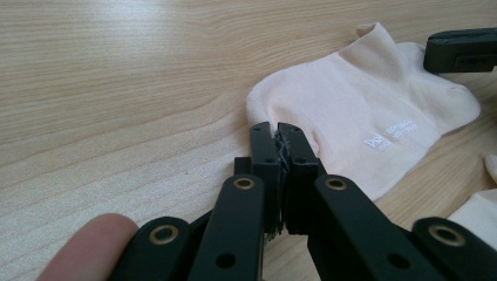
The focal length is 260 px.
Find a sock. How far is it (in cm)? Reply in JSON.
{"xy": [373, 108], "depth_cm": 15.3}
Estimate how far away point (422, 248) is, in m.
0.054
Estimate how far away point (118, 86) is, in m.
0.111
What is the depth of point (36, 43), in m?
0.108
